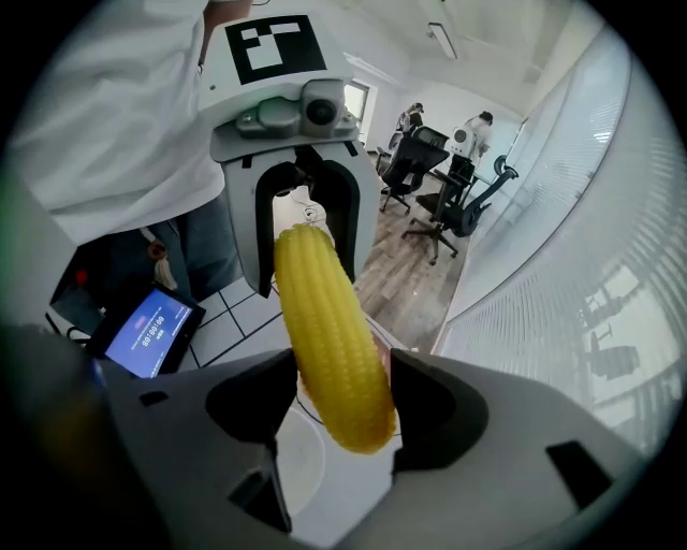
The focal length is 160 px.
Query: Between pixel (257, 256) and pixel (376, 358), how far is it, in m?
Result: About 0.092 m apart.
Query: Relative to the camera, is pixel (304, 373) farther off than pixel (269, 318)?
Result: no
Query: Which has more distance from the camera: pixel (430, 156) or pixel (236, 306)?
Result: Pixel (430, 156) is the farther one.
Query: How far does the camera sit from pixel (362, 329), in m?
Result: Looks like 0.086 m.
